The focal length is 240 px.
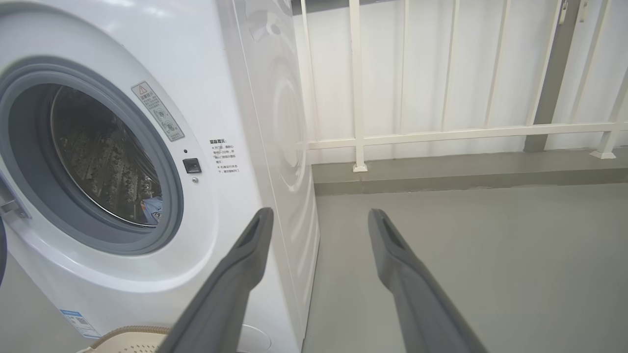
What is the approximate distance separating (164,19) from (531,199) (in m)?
1.297

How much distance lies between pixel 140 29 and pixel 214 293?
1.068 ft

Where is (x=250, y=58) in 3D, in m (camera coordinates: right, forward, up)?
(-0.081, 0.318, 0.182)

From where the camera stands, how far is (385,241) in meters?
0.091

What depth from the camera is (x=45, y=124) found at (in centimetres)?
42.3

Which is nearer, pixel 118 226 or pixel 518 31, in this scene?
pixel 118 226

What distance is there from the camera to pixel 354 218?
3.290ft

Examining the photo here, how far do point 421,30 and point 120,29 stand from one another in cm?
117.5

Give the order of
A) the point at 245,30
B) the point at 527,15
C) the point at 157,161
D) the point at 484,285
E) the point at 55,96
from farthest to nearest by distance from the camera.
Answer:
the point at 527,15 > the point at 484,285 > the point at 55,96 > the point at 157,161 > the point at 245,30

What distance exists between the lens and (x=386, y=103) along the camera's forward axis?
47.19 inches

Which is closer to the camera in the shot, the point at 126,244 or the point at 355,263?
the point at 126,244

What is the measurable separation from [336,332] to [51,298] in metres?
0.687

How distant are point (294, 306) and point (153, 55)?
46.1cm

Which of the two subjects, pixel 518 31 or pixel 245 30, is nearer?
pixel 245 30

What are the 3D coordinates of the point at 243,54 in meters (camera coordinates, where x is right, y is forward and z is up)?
(-0.085, 0.296, 0.175)

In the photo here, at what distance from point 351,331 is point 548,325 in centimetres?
44.9

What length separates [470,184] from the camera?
1.082 metres

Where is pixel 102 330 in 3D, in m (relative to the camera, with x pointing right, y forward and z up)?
(-0.516, 0.574, -0.335)

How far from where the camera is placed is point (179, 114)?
313 mm

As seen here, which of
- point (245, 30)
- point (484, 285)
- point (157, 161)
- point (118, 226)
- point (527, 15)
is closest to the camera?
point (245, 30)

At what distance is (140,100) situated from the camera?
1.028 feet

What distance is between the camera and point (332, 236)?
909 mm

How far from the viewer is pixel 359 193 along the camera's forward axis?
3.905 feet
